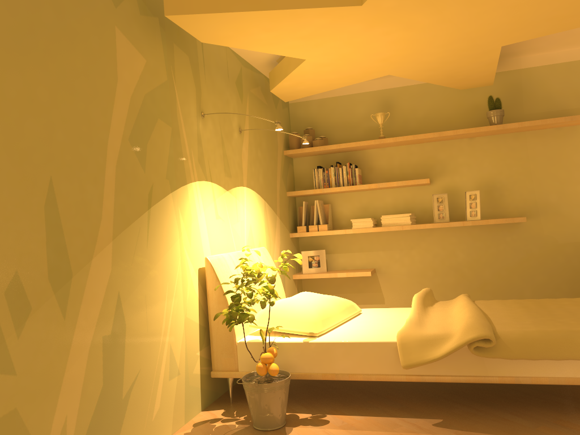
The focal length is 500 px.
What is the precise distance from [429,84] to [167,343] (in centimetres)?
345

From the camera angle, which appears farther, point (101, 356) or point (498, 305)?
point (498, 305)

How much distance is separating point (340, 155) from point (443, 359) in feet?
9.05

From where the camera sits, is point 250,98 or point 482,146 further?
point 482,146

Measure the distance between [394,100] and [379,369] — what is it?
292cm

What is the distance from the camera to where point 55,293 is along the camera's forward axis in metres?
1.91

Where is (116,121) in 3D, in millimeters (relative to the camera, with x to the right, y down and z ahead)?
(-813, -451, 2360)

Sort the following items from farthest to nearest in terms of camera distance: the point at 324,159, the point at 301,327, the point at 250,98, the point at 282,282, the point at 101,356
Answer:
1. the point at 324,159
2. the point at 282,282
3. the point at 250,98
4. the point at 301,327
5. the point at 101,356

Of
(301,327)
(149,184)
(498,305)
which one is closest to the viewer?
(149,184)

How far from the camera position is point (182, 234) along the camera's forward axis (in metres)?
2.87

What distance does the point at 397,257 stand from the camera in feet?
15.8

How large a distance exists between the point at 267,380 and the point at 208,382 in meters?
0.59

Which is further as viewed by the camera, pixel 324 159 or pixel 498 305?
pixel 324 159

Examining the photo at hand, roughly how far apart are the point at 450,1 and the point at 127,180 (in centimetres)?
190

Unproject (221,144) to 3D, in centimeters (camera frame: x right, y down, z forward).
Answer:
(-48, -50, 347)

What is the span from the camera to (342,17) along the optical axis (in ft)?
9.01

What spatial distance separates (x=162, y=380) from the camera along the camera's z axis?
2.56 metres

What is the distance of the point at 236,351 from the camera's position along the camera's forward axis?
9.72ft

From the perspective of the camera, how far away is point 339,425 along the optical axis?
101 inches

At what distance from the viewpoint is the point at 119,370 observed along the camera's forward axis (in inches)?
88.1

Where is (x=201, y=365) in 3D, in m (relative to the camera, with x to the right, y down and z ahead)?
(-0.52, 0.87, 2.97)

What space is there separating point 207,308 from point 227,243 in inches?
20.9

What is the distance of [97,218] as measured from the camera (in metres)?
2.17
